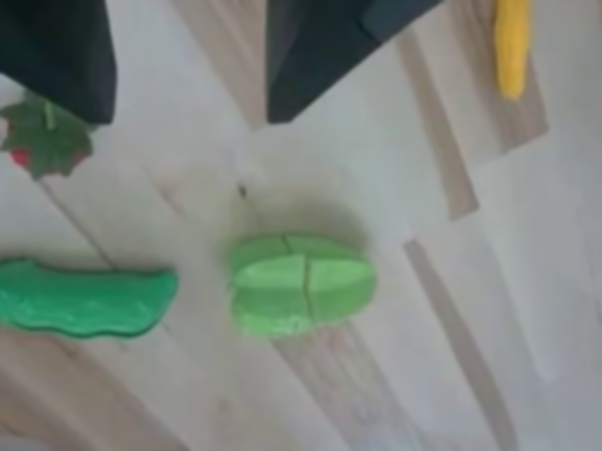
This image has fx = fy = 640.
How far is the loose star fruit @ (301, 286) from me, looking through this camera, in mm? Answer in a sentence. The loose star fruit @ (301, 286) sits 293 millimeters from the camera.
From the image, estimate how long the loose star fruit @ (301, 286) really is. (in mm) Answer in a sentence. The estimate for the length of the loose star fruit @ (301, 286) is 72 millimeters.
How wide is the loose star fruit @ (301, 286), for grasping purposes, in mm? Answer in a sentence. A gripper closing on the loose star fruit @ (301, 286) needs an opening of about 45 millimeters.
